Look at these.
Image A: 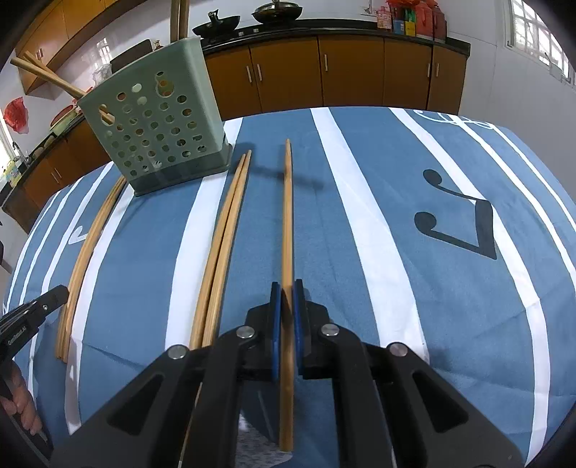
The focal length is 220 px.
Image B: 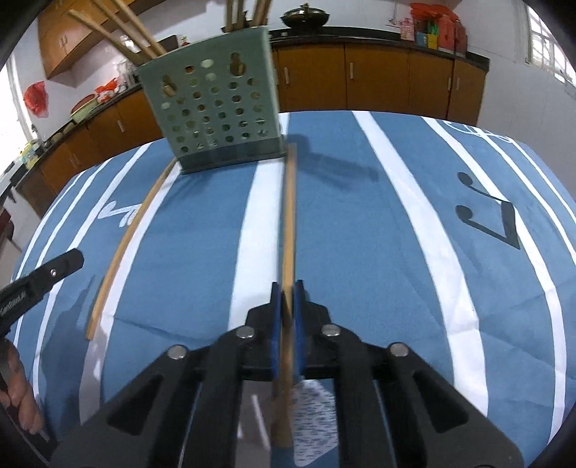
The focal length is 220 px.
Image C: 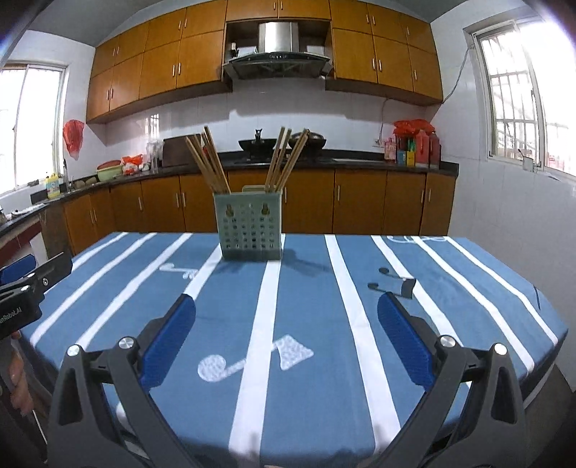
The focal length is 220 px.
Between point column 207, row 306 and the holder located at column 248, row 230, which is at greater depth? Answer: the holder located at column 248, row 230
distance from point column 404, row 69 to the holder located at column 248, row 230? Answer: about 2040 mm
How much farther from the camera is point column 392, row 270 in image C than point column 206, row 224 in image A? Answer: 233 mm
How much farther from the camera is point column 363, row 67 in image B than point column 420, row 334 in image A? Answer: 856 mm
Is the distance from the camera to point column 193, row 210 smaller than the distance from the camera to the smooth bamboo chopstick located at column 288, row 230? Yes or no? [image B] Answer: no
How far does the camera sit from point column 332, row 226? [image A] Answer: about 157 mm
